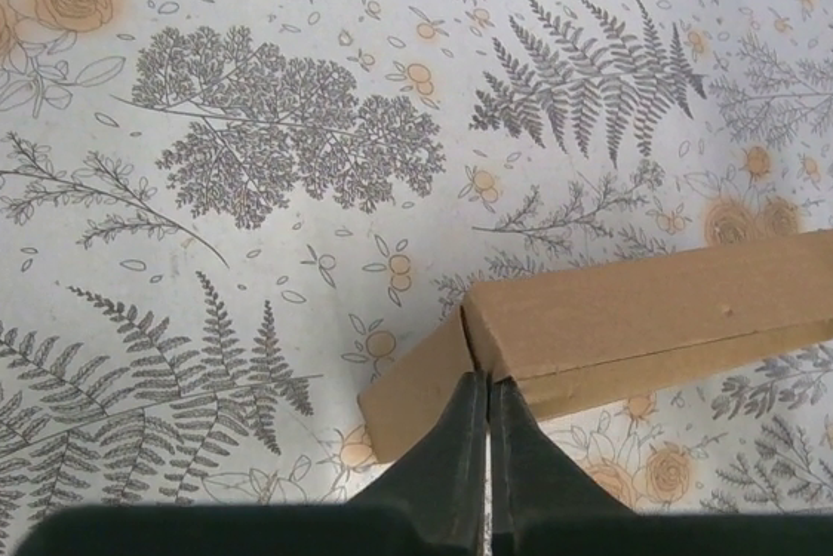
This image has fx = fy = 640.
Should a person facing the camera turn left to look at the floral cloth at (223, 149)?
no
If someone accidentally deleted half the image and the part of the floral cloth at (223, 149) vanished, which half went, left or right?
left
